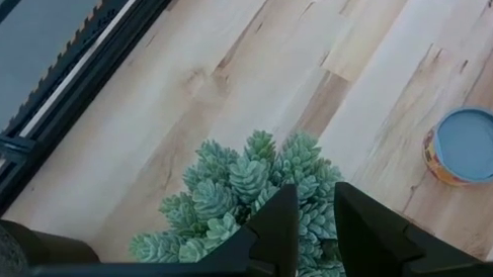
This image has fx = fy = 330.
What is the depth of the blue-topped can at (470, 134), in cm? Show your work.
True size ≈ 6.6 cm
Opposite edges: (470, 107), (470, 183)
Apparent size = 183 - 107 = 76 px
Distance = focal length · true size / apparent size = 330 · 6.6 / 76 = 28.7 cm
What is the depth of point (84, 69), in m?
0.34
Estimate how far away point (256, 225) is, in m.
0.07
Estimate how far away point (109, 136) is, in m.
0.34
